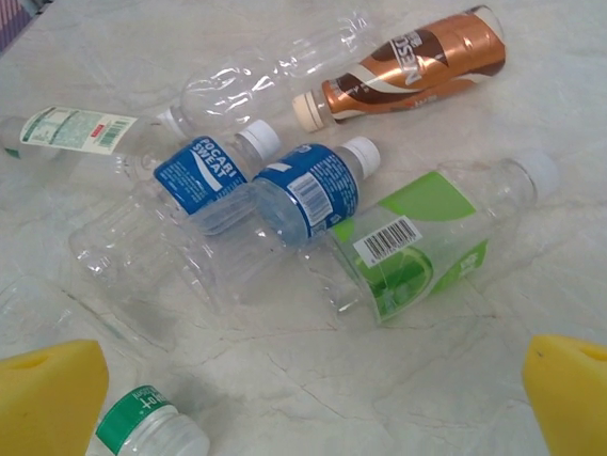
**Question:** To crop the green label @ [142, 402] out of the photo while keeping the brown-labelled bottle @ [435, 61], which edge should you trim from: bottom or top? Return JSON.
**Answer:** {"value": "bottom"}

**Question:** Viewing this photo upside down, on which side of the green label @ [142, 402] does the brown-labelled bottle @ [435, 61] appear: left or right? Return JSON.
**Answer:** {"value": "left"}

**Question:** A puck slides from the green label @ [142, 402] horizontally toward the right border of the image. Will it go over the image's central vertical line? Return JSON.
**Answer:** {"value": "yes"}

